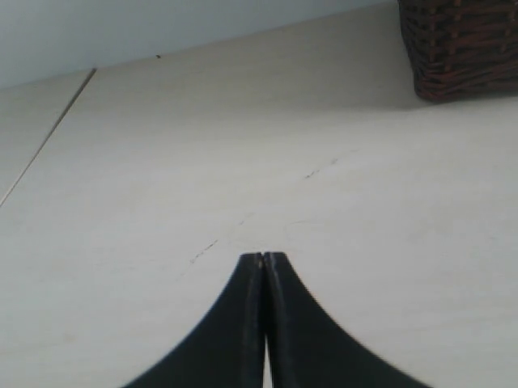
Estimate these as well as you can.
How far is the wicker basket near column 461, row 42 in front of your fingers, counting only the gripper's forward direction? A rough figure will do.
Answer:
10 in.
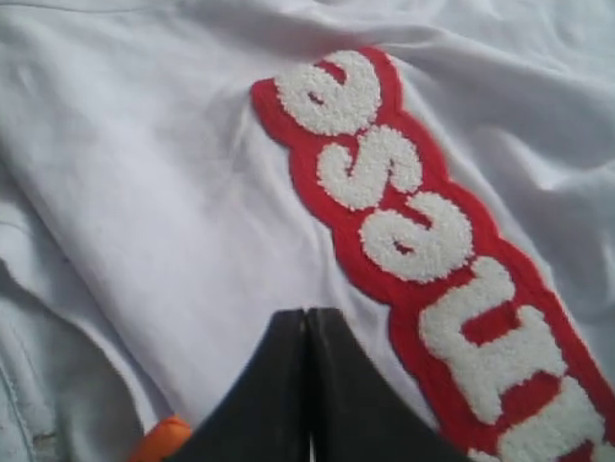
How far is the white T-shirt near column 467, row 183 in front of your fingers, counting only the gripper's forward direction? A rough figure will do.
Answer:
6 in.
